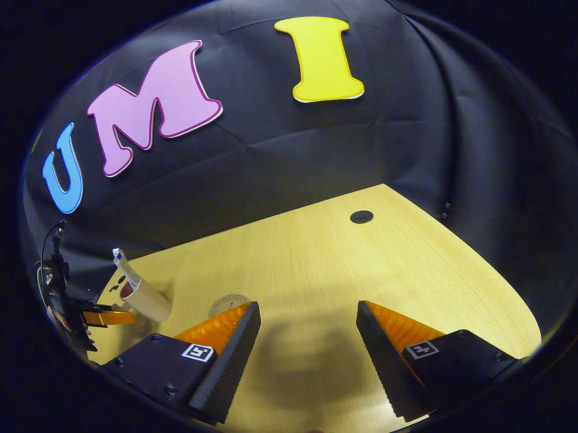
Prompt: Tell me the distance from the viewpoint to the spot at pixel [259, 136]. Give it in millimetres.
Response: Maybe 398 mm.

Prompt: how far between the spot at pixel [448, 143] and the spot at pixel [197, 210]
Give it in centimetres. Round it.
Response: Around 73 cm.

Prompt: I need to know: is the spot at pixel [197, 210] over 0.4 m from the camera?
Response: yes

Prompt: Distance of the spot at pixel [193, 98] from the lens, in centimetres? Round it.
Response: Roughly 30 cm from the viewpoint.

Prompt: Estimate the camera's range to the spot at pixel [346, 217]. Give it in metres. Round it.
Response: Looks like 0.44 m.

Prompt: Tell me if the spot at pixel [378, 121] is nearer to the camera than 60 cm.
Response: yes

